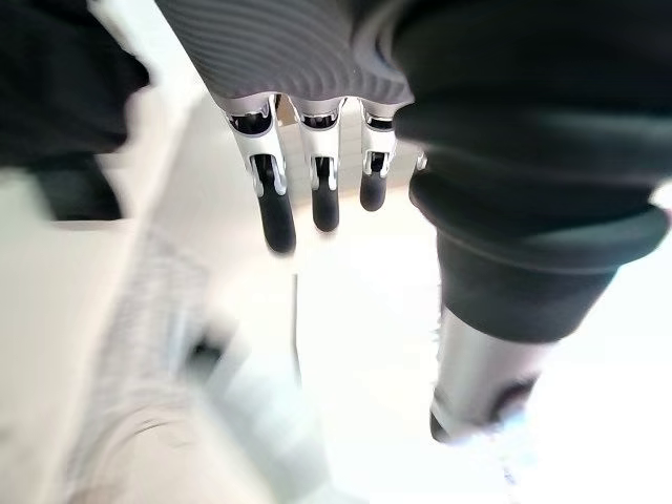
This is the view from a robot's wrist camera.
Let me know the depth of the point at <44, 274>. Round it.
0.33 meters.
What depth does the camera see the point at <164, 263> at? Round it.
1.14 meters.
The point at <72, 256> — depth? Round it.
0.37 meters.
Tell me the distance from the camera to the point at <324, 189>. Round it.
0.14 meters.
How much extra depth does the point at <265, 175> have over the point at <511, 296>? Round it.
0.07 meters.
